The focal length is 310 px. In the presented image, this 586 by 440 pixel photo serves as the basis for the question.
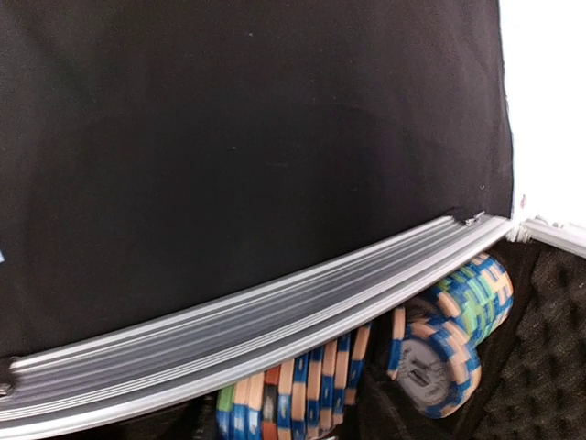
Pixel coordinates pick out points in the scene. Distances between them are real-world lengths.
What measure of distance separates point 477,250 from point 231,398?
0.093 meters

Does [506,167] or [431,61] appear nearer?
[431,61]

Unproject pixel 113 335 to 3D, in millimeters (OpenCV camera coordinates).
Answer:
(-50, 32, 72)

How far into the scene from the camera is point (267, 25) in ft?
0.239

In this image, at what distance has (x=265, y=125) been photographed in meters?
0.081

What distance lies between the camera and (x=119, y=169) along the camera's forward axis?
0.065 metres

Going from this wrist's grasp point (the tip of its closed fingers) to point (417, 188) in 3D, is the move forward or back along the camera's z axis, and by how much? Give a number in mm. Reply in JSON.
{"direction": "forward", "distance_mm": 23}

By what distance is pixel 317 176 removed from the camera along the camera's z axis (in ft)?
0.304

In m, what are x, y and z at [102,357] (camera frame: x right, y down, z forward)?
(-0.049, 0.035, 0.063)

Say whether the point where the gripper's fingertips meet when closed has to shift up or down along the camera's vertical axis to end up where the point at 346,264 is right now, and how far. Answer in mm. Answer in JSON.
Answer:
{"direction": "up", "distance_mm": 37}

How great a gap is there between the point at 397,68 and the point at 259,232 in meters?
0.074

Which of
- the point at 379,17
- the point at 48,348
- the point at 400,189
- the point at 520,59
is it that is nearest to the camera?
the point at 48,348

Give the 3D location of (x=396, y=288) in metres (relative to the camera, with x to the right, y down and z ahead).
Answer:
(0.029, 0.020, 0.083)

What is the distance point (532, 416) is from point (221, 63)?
20.7 cm

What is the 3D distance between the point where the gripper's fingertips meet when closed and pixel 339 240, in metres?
0.048

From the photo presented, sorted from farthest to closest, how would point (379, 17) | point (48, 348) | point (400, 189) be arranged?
point (400, 189), point (379, 17), point (48, 348)

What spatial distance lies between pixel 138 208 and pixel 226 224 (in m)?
0.024

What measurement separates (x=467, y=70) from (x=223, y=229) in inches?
4.99

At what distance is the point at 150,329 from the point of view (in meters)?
0.075

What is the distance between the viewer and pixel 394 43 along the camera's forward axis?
94 millimetres

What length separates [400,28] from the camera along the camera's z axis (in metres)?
0.094

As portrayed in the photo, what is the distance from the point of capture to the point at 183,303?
8.2cm

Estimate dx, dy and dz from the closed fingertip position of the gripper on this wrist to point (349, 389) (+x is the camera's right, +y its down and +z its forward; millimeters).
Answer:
(14, -4, -14)

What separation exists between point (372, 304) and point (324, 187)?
1.49 inches

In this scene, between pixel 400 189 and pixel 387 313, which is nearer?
pixel 387 313

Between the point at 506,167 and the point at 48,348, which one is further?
the point at 506,167

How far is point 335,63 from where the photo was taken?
0.281 ft
